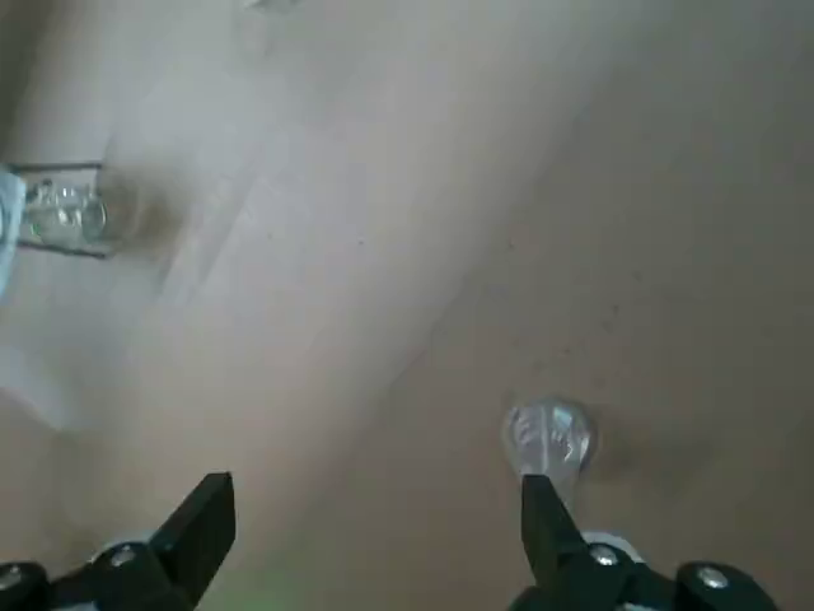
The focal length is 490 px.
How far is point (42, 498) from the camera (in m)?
0.713
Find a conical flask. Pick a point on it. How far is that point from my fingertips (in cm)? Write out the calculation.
Where the fingertips would meet: pixel (381, 480), depth ≈ 15.6 cm
Conical flask: pixel (551, 439), depth ≈ 50.8 cm
Forward = object depth - fingertip depth = 50.8 - 15.6 = 35.2 cm
Right of the fingertips ≈ 15.6 cm
Down from the fingertips ≈ 8.2 cm
Distance = √(forward² + right² + down²) = √(35.2² + 15.6² + 8.2²) = 39.4 cm
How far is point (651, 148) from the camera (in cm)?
44.3
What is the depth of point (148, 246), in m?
0.598
